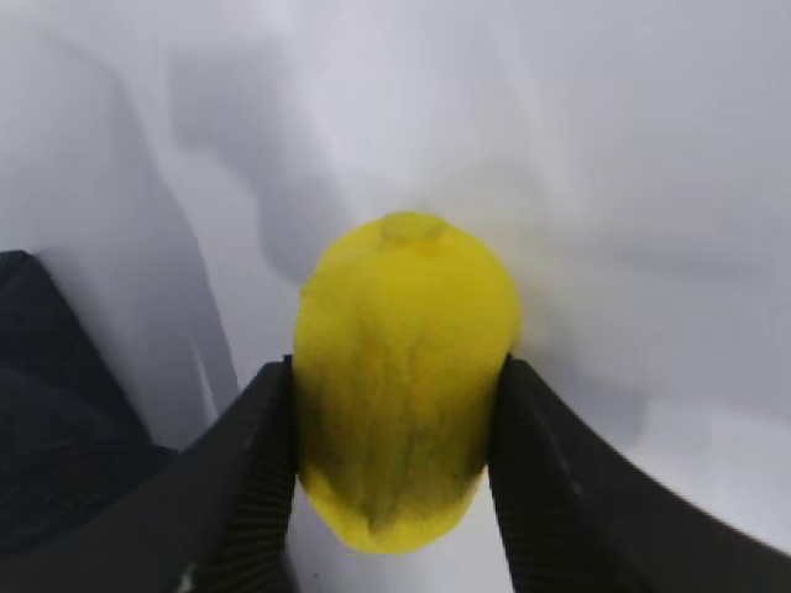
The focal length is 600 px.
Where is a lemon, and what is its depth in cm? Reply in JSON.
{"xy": [408, 321], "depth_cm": 9.7}
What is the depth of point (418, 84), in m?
0.133
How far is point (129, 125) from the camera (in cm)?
20.1
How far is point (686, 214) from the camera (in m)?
0.107
